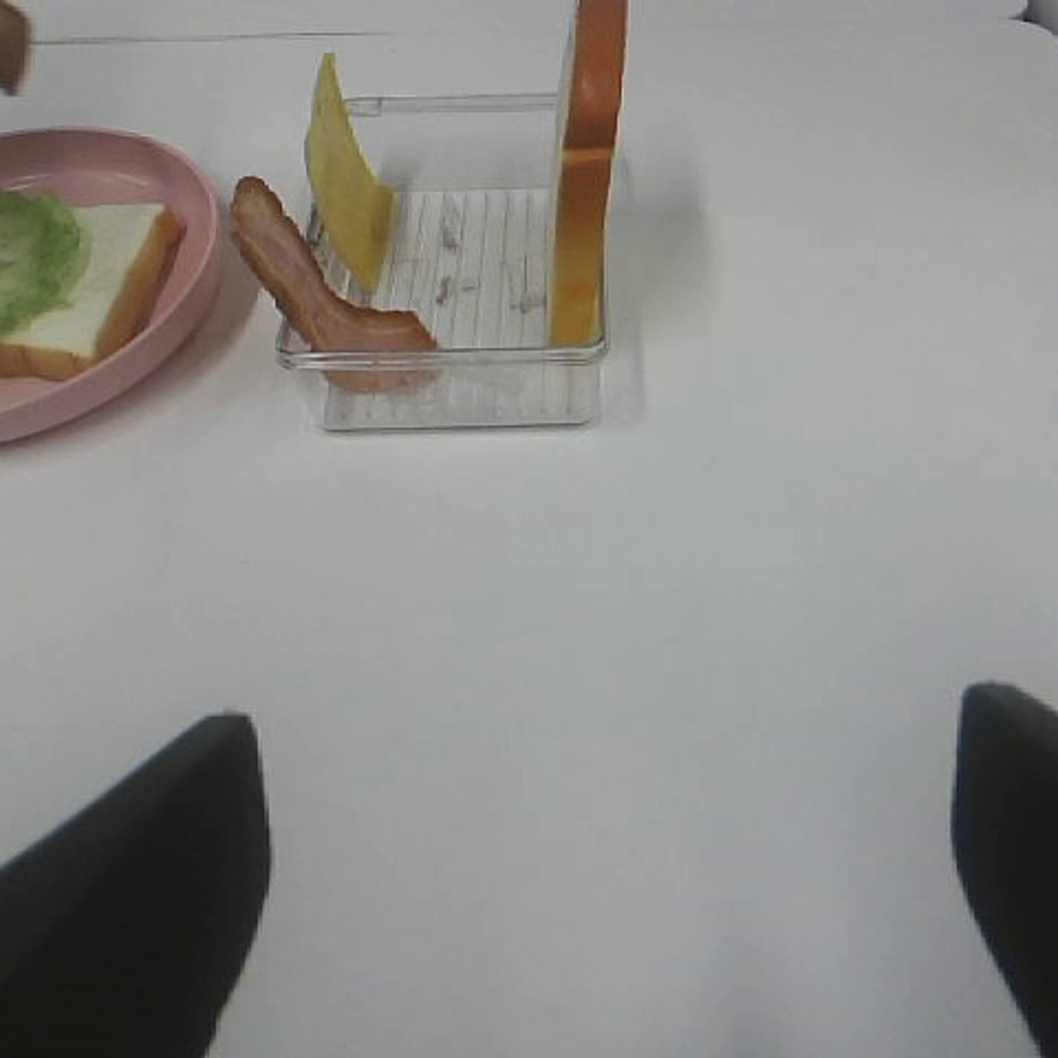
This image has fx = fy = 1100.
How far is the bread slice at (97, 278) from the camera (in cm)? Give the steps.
Actual span ≈ 11.2 cm
Edge pixels: (1, 376), (167, 208)
Apparent span = √((167 - 1)² + (376 - 208)²) = 236 px
Depth = focal length · actual span / apparent span = 1100 · 11.2 / 236 = 52.2 cm
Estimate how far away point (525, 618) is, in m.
0.411
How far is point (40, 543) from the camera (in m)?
0.440
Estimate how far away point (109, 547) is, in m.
0.438
